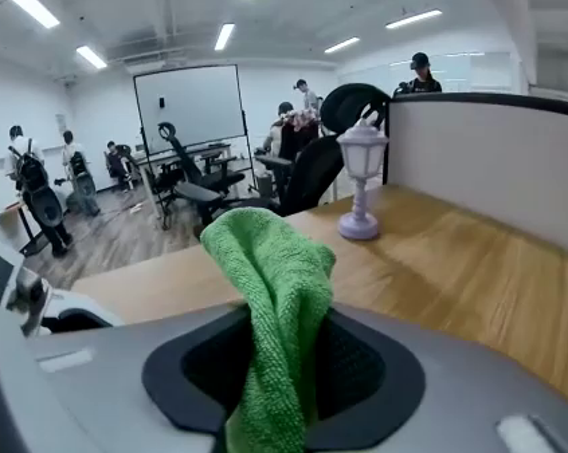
What is the true 3D distance from the point at x=211, y=50 to the point at x=237, y=177?
A: 29.4 ft
B: 6.8 ft
C: 14.1 ft
D: 61.0 ft

C

What is the true 3D distance from the point at x=462, y=322 to the point at x=387, y=56?
A: 20.8 ft
B: 37.0 ft

A

What is the true 3D distance from the point at x=179, y=71 to the point at x=113, y=195?
A: 58.7 ft
B: 26.7 ft
C: 129.1 ft
D: 12.1 ft

D

Camera-to-point at x=179, y=71 range?
A: 3.4 ft
B: 9.6 ft
C: 2.0 ft
D: 5.7 ft

D

From where the camera is, is the point at x=237, y=177 the more distant one compared to the point at x=113, y=195?
A: No
B: Yes

A

What depth would a depth sensor at the camera report for the point at x=165, y=52?
A: 11.1 ft
B: 21.9 ft

A

